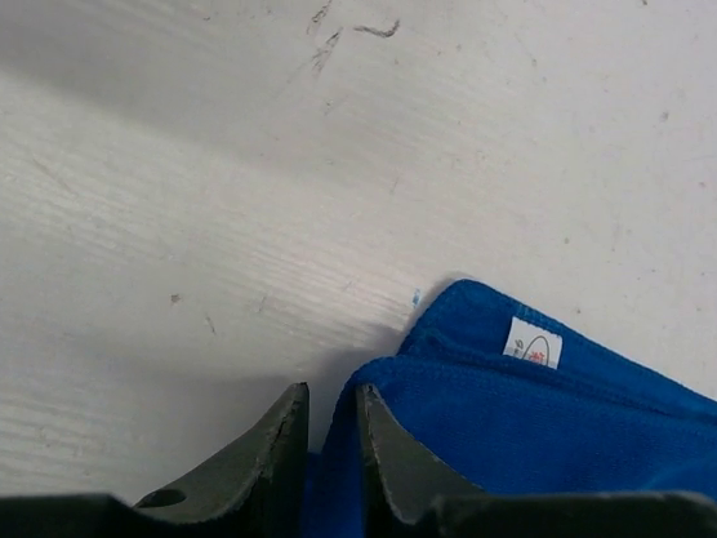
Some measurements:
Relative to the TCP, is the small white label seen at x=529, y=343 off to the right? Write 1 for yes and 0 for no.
1
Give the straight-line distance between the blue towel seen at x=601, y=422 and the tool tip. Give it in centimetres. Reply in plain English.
My estimate: 11.0 cm.
